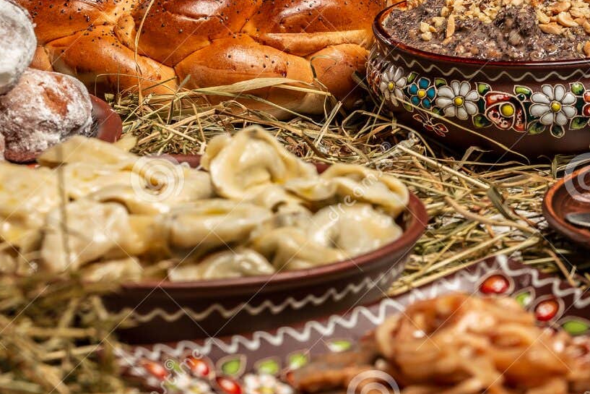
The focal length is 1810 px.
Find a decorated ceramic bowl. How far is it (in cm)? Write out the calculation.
Position in the image: (260, 290)
Opposite edges: (119, 325), (408, 256)
Size in the image = sqrt((408 - 119)^2 + (325 - 256)^2) = 297 px
Actual size: about 14.4 cm
Depth = focal length * actual size / size in the image = 1810 * 14.4 / 297 = 87.8 cm
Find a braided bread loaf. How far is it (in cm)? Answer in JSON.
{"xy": [199, 21], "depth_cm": 110.6}
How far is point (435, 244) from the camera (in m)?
0.97
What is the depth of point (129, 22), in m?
1.12
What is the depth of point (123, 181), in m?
0.92
